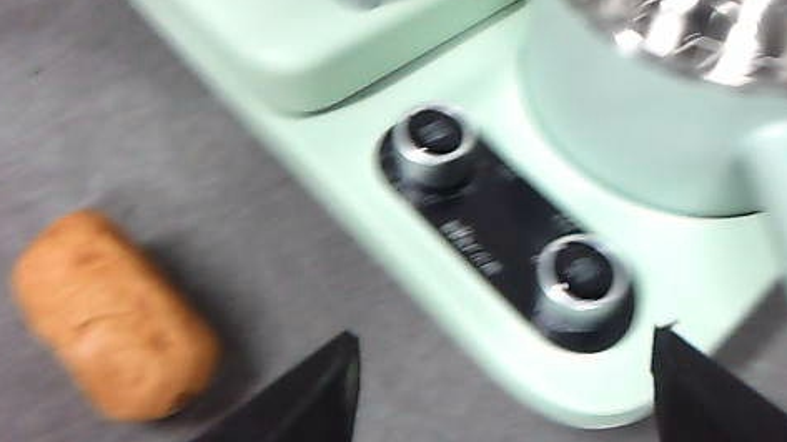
Before approaching the small mint-green steamer pot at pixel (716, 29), the arm must first move four inches right and zero inches up.
Distance from the fingertips to the orange-brown cracked potato: nine inches.
The forward offset of the small mint-green steamer pot from the gripper's fingertips along the tool axis is ten inches.
